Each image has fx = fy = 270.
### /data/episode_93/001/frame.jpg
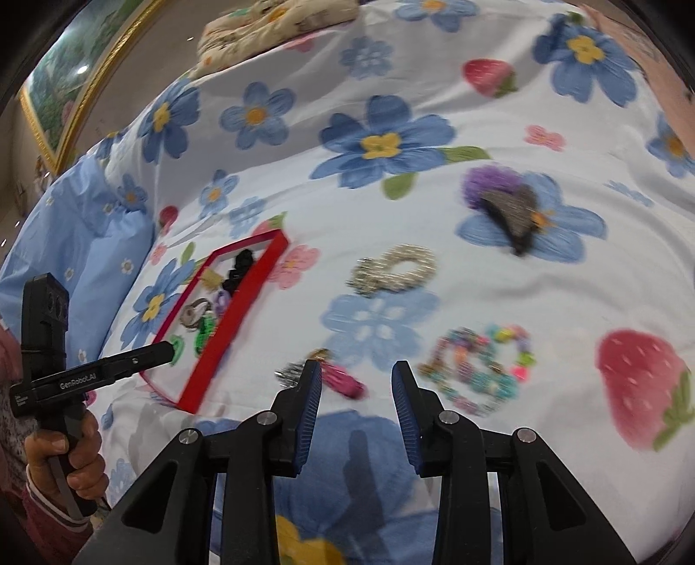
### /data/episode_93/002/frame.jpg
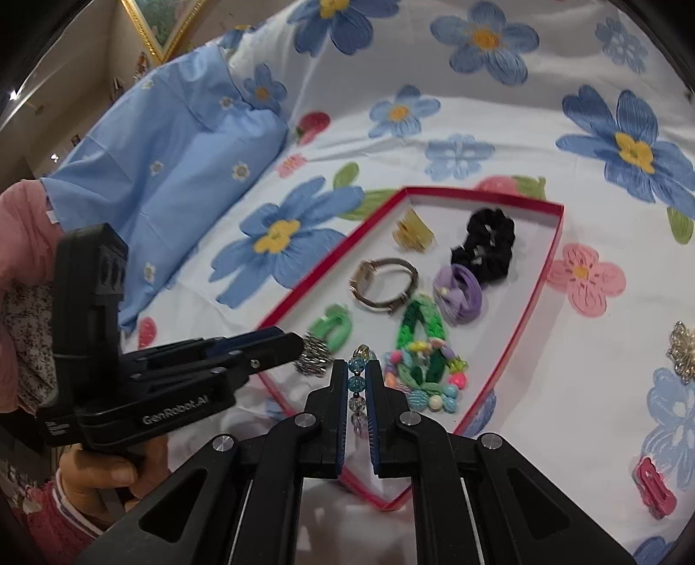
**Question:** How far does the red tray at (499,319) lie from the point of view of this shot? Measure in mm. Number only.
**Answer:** 183

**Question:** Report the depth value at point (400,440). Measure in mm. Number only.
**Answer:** 71

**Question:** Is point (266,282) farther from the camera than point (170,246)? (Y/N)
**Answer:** N

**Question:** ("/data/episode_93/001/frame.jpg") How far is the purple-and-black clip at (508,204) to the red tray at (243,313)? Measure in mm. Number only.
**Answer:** 333

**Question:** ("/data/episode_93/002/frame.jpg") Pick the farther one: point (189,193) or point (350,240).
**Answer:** point (189,193)

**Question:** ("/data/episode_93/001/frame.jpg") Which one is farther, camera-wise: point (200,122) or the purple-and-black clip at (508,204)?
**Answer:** point (200,122)

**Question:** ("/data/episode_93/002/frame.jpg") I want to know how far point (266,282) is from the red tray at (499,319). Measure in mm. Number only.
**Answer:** 273

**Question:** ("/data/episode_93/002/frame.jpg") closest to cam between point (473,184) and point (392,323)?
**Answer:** point (392,323)

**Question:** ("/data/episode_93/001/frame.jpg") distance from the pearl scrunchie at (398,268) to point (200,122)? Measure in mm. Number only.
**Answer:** 605

